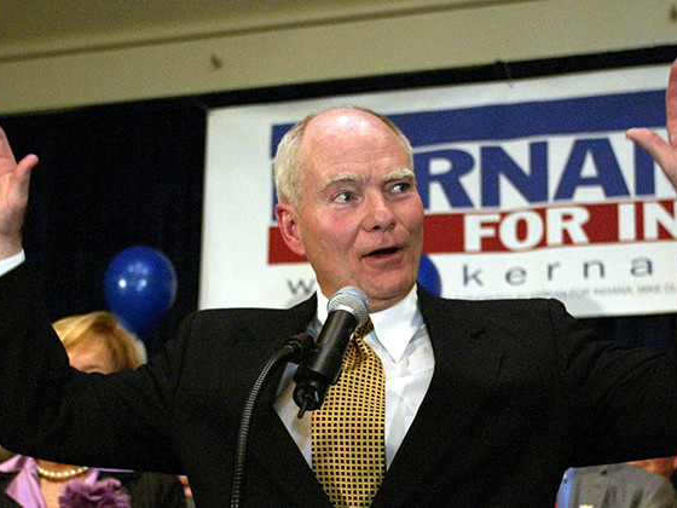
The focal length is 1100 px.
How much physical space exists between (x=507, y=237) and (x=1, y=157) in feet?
11.4

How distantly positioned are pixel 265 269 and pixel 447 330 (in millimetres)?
3502

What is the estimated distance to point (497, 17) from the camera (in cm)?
545

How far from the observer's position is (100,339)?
3.41 m

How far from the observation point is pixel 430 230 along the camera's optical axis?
16.5 ft

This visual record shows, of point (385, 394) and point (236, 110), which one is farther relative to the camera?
point (236, 110)

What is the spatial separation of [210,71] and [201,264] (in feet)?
3.78

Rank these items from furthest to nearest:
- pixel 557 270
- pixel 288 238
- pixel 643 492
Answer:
pixel 557 270
pixel 643 492
pixel 288 238

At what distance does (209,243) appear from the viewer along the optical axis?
5453 mm

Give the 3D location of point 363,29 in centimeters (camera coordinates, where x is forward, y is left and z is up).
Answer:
(573, -13, 116)

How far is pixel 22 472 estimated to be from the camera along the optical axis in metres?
3.36

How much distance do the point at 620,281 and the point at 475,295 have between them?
2.06 feet

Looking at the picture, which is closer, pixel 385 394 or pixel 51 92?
pixel 385 394

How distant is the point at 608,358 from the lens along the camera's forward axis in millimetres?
1728

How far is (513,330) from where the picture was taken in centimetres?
179

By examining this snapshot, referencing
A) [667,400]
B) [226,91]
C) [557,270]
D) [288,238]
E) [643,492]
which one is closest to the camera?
[667,400]

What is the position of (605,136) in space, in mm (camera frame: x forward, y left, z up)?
(4861, -1176, 520)

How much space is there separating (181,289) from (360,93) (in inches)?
51.5

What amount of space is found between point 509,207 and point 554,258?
316 mm

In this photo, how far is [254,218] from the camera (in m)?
5.37

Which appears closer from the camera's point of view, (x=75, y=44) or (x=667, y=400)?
(x=667, y=400)

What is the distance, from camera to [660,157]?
1519 mm

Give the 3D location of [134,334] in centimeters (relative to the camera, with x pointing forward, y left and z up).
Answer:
(474, 87, -34)
